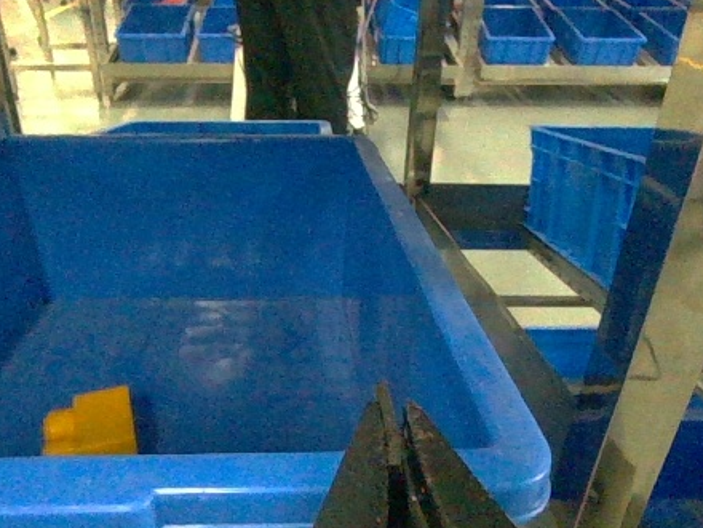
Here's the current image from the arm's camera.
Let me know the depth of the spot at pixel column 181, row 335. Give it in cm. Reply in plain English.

The spot at pixel column 181, row 335 appears at a camera distance of 59.1 centimeters.

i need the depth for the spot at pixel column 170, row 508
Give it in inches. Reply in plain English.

In camera coordinates, the spot at pixel column 170, row 508 has a depth of 6.6 inches.

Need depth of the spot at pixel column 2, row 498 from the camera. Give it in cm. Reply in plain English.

Looking through the camera, the spot at pixel column 2, row 498 is about 16.2 centimeters away.

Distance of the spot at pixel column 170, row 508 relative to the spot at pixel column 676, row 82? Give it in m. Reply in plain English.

The spot at pixel column 170, row 508 lies at a distance from the spot at pixel column 676, row 82 of about 0.251 meters.

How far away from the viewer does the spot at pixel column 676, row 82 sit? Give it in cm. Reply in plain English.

The distance between the lens and the spot at pixel column 676, row 82 is 27.1 centimeters.

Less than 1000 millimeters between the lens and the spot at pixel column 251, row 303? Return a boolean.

True

